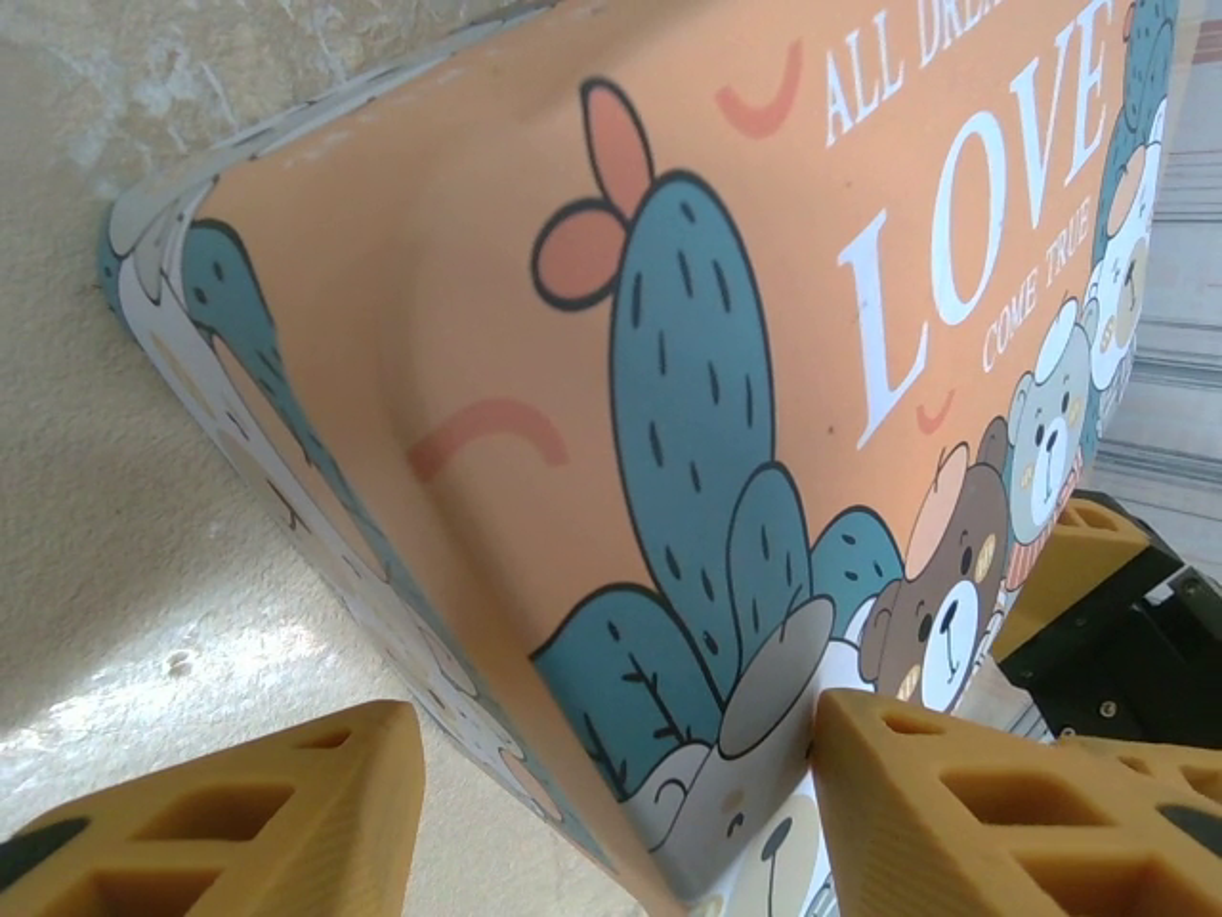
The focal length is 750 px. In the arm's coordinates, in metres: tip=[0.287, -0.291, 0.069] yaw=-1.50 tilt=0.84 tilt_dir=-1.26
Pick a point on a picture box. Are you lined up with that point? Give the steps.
Picture box: pixel (764, 381)
Where the gripper would land if lowered straight down: (620, 736)
Gap right in the image ≈ 0.003 m
Gap up in the image ≈ 0.046 m
Image right, in the arm's axes = (cos(yaw), sin(yaw)) = (cos(-1.50), sin(-1.50)) = (0.071, -0.997)
Image up, in the arm's axes = (-sin(yaw), cos(yaw)) = (0.997, 0.071)
Move = gap right × image right + gap up × image up = 0.003 × (0.071, -0.997) + 0.046 × (0.997, 0.071) = (0.046, 0.000) m
New position = tip + move = (0.287, -0.291) + (0.046, 0.000) = (0.333, -0.291) m
Distance to move = √(0.046² + 0.000²) = 0.046 m
Lined up (within 0.02 m)? 0.046 ≥ 0.02, so no
